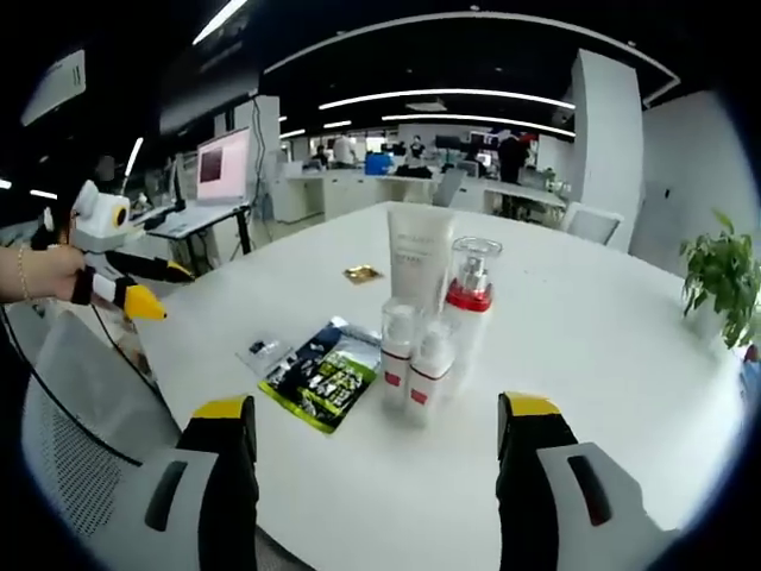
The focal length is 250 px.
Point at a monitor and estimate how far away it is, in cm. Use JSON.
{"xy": [222, 164], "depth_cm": 64.7}
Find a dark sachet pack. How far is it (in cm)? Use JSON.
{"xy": [319, 371], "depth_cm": 28.5}
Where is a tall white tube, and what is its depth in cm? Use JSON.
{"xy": [419, 256], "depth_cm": 21.2}
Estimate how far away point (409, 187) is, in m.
2.85
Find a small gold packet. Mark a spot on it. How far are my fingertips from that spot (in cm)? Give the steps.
Where the fingertips would meet: at (397, 390), depth ≈ 12.8 cm
Small gold packet: at (363, 275), depth ≈ 51.2 cm
Ahead = object depth − fingertip depth = 51.2 − 12.8 = 38.4 cm
Right of the fingertips ≈ -3.8 cm
Down from the fingertips ≈ -7.9 cm
Distance = √(ahead² + right² + down²) = √(38.4² + (-3.8)² + (-7.9)²) = 39.4 cm
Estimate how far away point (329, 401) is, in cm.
24.8
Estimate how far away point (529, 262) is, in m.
0.56
